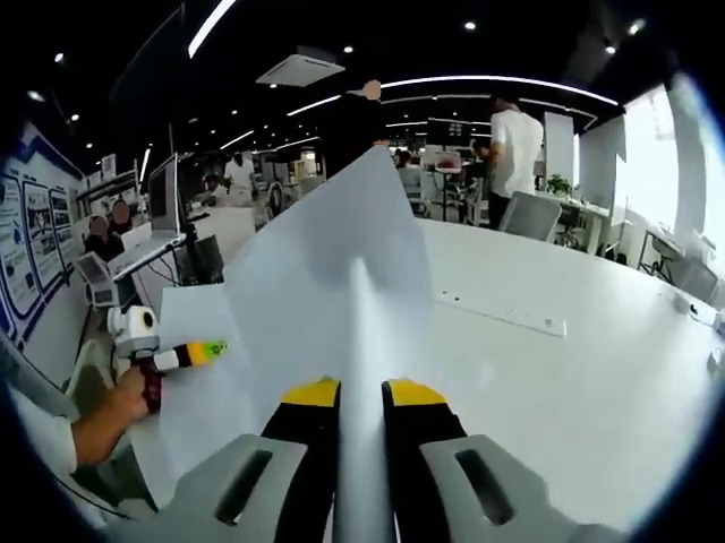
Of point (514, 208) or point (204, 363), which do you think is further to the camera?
point (514, 208)

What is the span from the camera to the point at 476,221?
1.801 metres

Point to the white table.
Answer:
[568, 373]

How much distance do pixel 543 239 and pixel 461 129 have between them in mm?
2314

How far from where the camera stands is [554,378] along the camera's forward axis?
0.782 feet

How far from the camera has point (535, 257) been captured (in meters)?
0.619

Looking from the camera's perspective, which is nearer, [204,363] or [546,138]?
[204,363]

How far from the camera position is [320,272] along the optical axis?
0.147 meters

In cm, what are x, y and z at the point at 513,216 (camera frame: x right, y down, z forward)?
(81.9, -31.7, 108.5)

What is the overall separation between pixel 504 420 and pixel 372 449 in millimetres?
249

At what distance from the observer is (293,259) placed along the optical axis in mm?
159

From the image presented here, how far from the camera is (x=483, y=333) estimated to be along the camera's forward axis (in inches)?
14.04

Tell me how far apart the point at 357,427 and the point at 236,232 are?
2.124 metres

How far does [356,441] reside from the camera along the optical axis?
0.213 feet

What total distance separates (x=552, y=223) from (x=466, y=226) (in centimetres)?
40.8

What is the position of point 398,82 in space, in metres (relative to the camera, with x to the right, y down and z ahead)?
(0.603, -3.317, 3.074)

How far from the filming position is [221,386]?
0.181 meters
